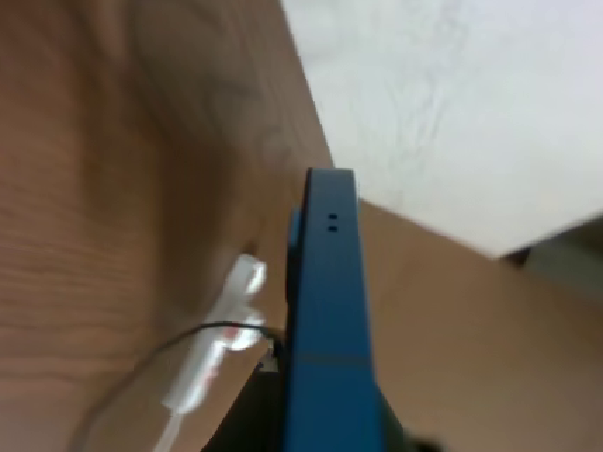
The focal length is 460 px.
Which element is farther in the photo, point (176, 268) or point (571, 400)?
point (571, 400)

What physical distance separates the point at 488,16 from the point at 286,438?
12.00 inches

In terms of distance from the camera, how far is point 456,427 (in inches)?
33.51

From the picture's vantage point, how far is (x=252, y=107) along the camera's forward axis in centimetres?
42.3

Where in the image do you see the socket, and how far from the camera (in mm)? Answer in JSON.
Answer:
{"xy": [215, 346], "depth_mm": 559}

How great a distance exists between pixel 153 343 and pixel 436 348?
0.609 metres

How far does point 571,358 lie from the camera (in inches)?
32.69

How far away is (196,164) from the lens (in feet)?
1.228

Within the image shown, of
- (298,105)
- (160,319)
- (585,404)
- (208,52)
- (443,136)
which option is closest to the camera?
(208,52)

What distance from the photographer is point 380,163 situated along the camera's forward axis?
27.32 inches

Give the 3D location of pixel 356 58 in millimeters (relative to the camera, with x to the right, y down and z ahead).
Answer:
(51, -156, 420)

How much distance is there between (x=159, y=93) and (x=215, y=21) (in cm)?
6.6

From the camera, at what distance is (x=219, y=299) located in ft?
1.845

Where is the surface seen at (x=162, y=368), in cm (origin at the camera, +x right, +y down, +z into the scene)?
(-15.1, 15.5, 50.3)

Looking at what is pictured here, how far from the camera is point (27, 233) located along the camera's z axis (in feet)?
0.799

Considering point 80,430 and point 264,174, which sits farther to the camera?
point 264,174

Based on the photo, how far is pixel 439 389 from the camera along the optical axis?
871mm

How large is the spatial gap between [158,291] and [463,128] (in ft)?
1.096
